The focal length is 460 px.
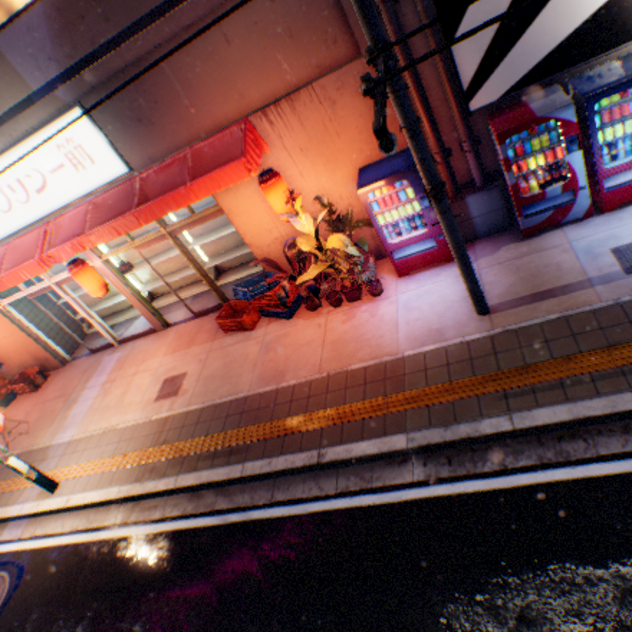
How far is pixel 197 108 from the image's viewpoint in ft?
27.3

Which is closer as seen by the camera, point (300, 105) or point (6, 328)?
point (300, 105)

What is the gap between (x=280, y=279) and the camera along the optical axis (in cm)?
912

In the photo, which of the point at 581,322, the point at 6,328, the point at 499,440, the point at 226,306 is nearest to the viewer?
the point at 499,440

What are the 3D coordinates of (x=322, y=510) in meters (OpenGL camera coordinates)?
(0.10, -2.69, -6.50)

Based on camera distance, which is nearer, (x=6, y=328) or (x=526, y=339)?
(x=526, y=339)

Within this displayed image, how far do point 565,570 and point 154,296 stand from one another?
40.1 feet

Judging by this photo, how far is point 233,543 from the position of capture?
6.83 metres

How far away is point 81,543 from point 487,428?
287 inches

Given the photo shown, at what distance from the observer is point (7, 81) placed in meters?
8.10

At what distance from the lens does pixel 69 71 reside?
785 centimetres

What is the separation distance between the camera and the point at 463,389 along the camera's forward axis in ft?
21.3

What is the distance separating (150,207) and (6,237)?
4.93 meters

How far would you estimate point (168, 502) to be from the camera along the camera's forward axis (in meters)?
8.03

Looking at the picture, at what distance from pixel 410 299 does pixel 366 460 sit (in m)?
3.11

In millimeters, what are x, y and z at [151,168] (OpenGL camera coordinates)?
(-3225, 2905, -8950)

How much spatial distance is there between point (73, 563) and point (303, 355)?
5289 millimetres

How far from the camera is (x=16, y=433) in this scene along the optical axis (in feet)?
39.9

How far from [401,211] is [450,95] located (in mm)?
1997

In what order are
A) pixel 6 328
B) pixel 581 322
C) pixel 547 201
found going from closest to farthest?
pixel 581 322 < pixel 547 201 < pixel 6 328

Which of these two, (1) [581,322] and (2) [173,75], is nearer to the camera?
(1) [581,322]

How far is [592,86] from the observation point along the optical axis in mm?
6497

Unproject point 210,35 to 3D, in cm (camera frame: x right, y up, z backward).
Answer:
(-175, 466, -745)
